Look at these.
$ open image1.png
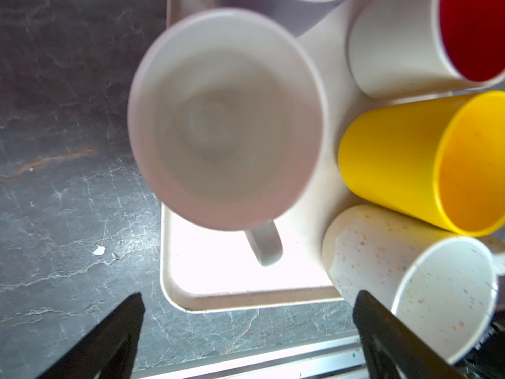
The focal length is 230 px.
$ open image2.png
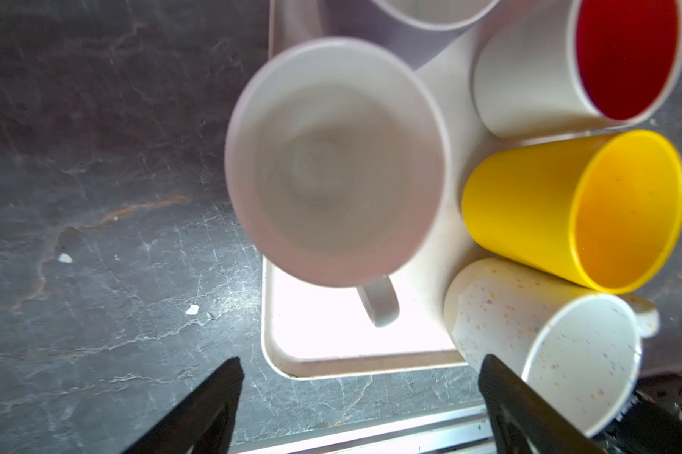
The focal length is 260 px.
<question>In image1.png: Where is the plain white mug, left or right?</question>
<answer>Right</answer>
